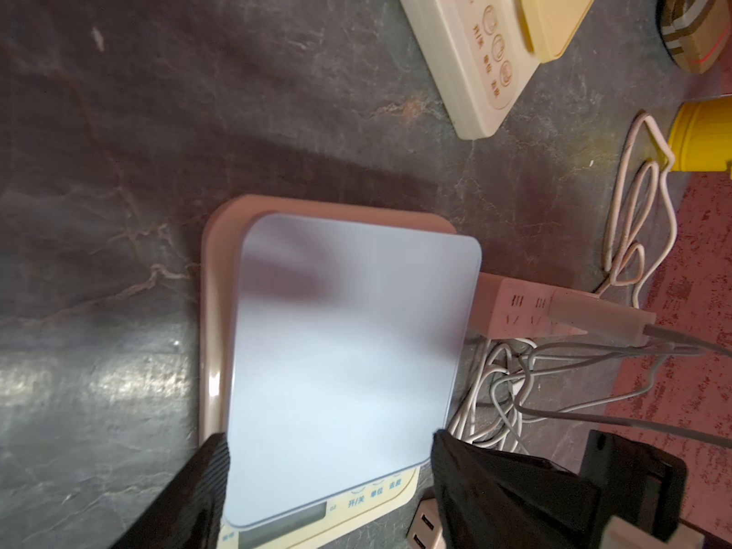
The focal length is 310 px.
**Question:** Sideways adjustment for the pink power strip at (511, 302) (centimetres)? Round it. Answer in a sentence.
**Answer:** The lateral move that lines the hand up with the pink power strip at (511, 302) is 14 centimetres to the right.

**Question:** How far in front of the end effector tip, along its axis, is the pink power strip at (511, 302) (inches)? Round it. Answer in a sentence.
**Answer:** Projected onto the approach axis, the distance from the fingertips to the pink power strip at (511, 302) comes to 5 inches.

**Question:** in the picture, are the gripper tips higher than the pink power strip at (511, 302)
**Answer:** No.

